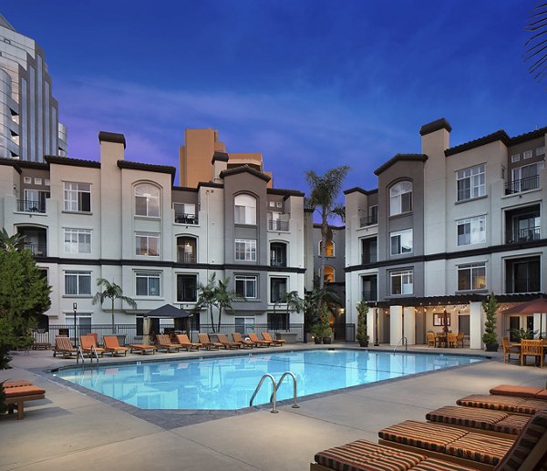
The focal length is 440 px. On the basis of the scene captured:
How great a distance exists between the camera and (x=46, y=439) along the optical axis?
6922 mm

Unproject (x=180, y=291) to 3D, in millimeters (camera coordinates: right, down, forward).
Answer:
(-7186, 4276, 34188)

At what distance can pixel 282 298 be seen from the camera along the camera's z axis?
35.1 metres

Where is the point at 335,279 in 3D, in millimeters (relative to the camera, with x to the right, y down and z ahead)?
(6259, 4386, 44562)

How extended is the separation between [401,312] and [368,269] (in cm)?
631

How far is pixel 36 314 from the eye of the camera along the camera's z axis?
8.97 meters

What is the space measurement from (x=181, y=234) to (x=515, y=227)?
75.4ft

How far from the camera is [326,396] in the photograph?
10344 millimetres

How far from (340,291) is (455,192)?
16.9 metres

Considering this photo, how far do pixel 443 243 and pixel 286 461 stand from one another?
2708cm

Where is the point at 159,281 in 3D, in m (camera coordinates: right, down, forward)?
(-8.35, 3.33, 32.44)

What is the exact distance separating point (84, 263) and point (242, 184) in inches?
519

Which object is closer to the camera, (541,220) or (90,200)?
(541,220)

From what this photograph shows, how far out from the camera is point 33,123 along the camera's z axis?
213ft

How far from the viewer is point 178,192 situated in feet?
117

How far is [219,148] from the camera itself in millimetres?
58625

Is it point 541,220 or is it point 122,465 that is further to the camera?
point 541,220

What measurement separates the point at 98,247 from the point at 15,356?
35.0ft

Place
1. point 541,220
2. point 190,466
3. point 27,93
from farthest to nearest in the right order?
point 27,93 > point 541,220 > point 190,466

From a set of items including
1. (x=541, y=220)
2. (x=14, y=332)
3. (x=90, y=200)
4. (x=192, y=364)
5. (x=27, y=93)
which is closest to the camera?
(x=14, y=332)

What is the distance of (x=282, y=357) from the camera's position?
23719 millimetres

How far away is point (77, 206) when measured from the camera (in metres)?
31.4

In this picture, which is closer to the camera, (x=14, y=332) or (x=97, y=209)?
(x=14, y=332)
